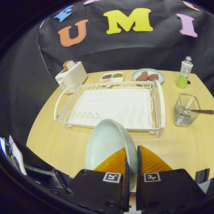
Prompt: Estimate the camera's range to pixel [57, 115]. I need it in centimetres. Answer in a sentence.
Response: I'd say 51.2 cm.

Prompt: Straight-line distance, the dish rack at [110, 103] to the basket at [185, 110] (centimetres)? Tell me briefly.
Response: Best guess: 31.4 cm.

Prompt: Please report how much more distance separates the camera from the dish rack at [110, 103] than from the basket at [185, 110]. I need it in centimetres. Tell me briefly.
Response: Around 21.3 cm deeper.

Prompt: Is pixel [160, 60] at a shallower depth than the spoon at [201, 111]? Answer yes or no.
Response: no

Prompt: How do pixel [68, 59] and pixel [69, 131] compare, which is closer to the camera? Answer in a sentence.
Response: Pixel [69, 131] is nearer.

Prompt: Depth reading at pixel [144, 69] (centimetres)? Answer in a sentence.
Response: It's 57.6 cm away.

